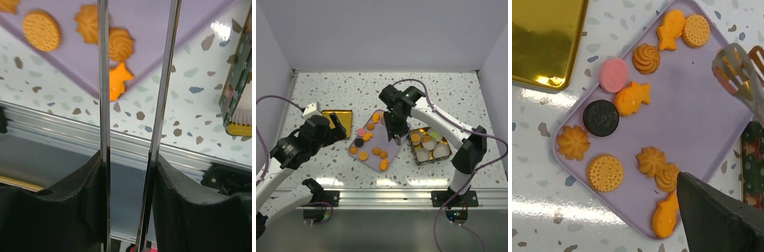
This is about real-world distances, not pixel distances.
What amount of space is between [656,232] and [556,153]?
17.2cm

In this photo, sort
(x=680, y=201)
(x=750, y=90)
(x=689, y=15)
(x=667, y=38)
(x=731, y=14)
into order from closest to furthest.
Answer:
1. (x=680, y=201)
2. (x=750, y=90)
3. (x=667, y=38)
4. (x=689, y=15)
5. (x=731, y=14)

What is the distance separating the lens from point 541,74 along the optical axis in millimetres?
345

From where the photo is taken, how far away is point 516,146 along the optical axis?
1.093 ft

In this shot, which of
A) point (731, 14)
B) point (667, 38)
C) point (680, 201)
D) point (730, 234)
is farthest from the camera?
point (731, 14)

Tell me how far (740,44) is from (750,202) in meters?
0.254

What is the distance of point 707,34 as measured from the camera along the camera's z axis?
0.448 metres

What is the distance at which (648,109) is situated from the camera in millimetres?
412

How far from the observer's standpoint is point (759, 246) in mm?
74

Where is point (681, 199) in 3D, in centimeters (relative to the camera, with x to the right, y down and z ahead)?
(2.0, 3.5, 14.2)

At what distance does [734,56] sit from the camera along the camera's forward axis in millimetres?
323

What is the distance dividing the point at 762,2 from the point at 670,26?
208mm

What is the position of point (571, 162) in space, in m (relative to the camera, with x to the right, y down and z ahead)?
(-0.083, 0.045, 0.361)

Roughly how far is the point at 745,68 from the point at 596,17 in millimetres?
197

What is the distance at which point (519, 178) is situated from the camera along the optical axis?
1.095 ft

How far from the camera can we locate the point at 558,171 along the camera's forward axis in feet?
1.166

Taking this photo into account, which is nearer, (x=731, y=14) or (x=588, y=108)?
(x=588, y=108)

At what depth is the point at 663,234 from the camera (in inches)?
15.68

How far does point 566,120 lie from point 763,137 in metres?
0.291

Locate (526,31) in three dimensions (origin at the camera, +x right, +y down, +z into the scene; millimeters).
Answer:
(-134, -112, 338)

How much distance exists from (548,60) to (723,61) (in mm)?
202

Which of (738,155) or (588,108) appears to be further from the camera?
(738,155)

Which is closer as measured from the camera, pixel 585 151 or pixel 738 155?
pixel 585 151
